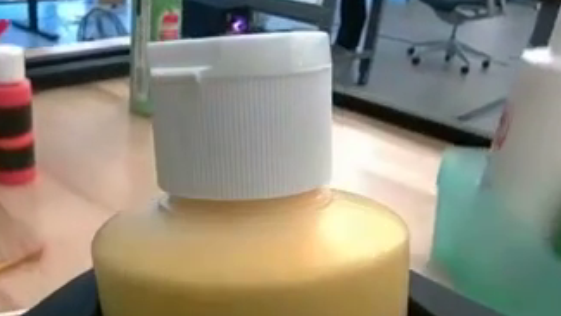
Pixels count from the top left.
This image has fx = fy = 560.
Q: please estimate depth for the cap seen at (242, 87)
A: 7.3 centimetres.
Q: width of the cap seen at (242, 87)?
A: 2.5 centimetres.
